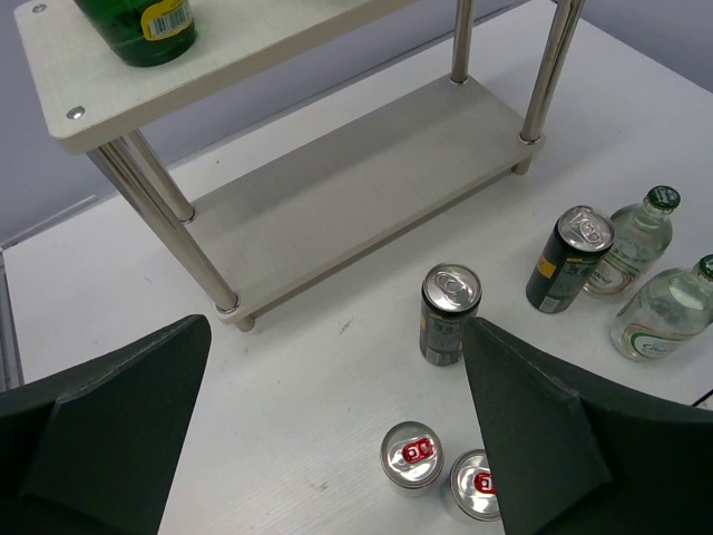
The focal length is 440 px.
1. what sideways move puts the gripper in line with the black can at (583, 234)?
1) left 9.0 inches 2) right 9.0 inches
2
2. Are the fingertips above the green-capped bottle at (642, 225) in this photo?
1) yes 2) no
2
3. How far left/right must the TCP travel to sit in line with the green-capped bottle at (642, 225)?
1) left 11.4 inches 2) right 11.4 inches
2
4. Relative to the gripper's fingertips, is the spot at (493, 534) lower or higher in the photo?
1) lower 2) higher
1
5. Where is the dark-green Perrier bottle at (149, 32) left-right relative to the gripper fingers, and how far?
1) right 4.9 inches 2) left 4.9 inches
2
